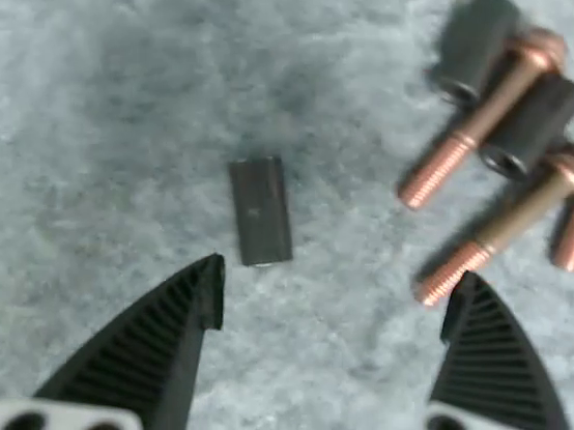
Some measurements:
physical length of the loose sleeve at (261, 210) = 1.3 inches
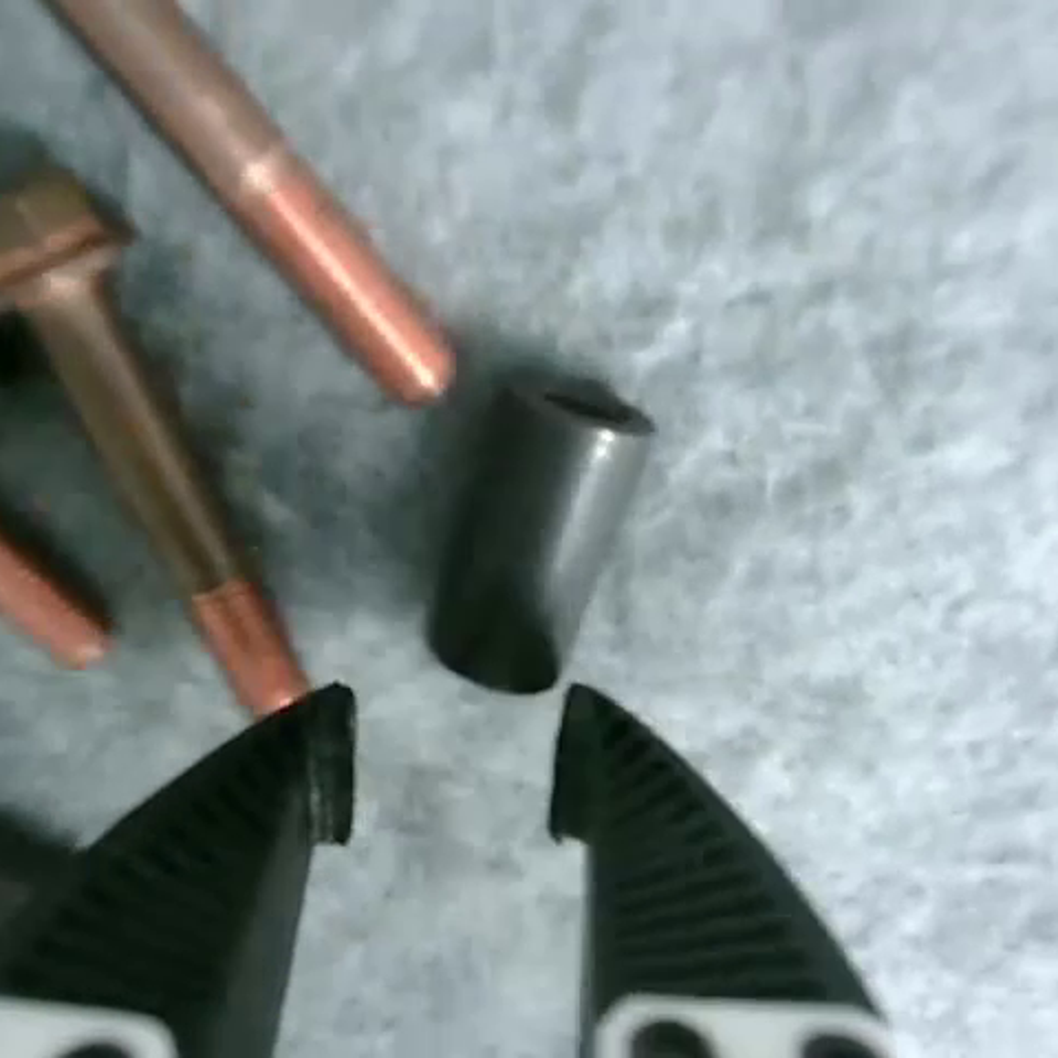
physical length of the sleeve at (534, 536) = 1.4 inches
